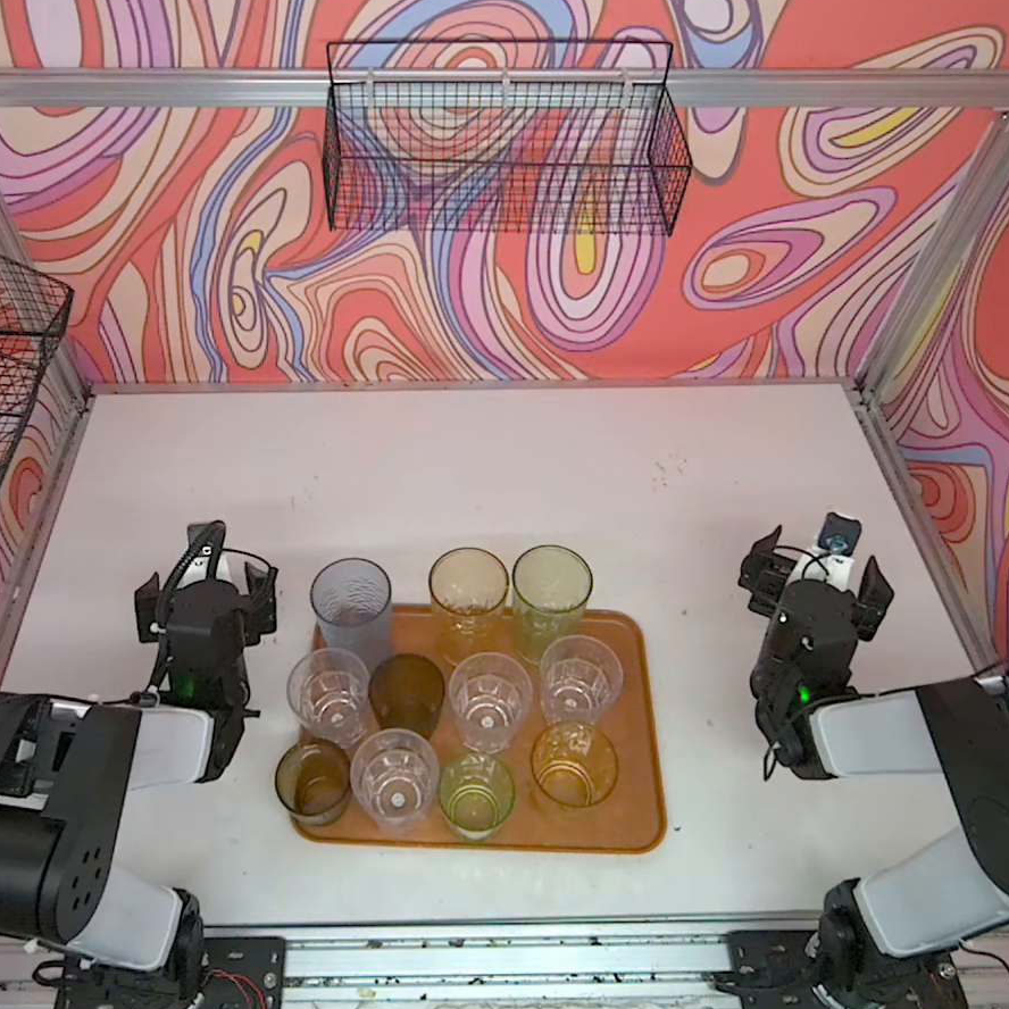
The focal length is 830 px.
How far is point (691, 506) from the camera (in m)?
1.135
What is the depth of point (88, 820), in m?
0.461
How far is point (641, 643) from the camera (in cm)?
95.9
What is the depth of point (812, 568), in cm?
77.3
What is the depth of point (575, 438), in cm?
124.0
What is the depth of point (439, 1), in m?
0.869
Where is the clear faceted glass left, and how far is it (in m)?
(327, 694), 0.913 m
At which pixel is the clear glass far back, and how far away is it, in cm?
(581, 677), 91.6 cm
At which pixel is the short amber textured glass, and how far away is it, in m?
(313, 777), 0.855 m
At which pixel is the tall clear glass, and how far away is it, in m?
(491, 699), 0.914 m
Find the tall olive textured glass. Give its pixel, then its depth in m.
(407, 690), 0.853 m
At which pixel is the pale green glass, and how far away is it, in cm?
(478, 795), 85.5 cm
